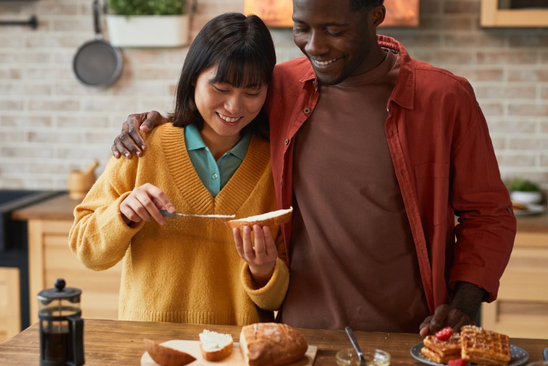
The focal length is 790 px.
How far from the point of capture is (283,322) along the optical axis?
6.48 ft

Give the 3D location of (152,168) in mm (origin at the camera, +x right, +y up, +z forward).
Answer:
(-299, 35, 1946)

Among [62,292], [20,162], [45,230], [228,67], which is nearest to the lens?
[62,292]

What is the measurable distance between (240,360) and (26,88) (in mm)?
2780

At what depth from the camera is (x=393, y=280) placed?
1.91m

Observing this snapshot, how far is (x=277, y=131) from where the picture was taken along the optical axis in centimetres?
198

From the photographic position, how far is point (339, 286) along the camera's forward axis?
6.24ft

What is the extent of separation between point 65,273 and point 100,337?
1755 mm

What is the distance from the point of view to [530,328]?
10.6 feet

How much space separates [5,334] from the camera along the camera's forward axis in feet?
11.4

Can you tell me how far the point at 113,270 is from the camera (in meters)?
3.40

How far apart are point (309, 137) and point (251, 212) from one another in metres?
0.23

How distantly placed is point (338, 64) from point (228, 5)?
6.96 ft

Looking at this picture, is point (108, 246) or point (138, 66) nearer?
point (108, 246)

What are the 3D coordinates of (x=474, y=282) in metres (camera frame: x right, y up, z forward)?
(0.48, -0.24, 1.87)

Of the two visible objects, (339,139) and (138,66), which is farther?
(138,66)

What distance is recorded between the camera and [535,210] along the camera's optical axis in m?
3.37

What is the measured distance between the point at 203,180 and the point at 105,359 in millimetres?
533

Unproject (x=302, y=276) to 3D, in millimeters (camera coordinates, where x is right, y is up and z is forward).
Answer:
(69, -227, 1936)

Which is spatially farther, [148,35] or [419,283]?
[148,35]

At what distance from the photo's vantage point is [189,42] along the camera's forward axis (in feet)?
12.5

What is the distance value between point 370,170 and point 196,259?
47 cm

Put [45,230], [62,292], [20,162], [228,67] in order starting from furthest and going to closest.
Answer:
[20,162]
[45,230]
[228,67]
[62,292]
